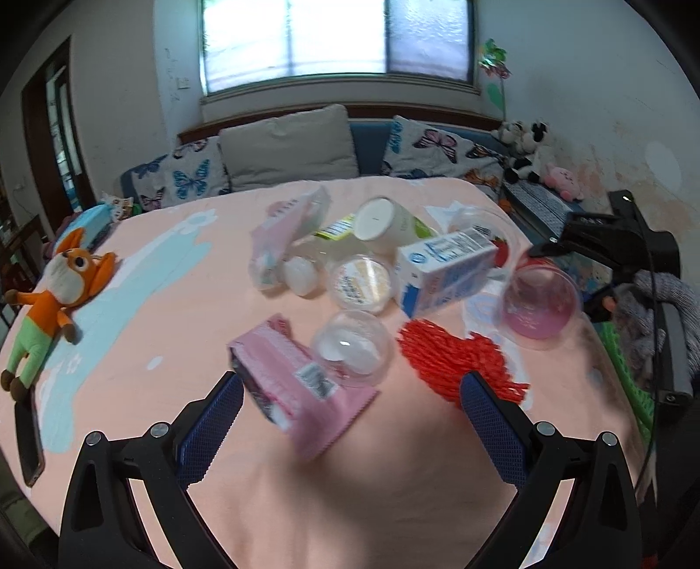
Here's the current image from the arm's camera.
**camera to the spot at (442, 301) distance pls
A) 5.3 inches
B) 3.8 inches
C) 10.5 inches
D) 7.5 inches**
C

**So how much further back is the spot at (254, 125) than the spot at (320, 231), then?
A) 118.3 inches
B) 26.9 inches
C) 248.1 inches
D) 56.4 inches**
B

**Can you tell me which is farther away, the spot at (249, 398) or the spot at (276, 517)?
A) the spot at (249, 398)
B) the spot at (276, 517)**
A

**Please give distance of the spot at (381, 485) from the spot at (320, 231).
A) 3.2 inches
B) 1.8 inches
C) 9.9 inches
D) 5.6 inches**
C

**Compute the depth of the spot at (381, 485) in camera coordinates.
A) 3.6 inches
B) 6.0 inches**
B

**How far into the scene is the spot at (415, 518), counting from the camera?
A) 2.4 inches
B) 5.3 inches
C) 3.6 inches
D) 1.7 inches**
B

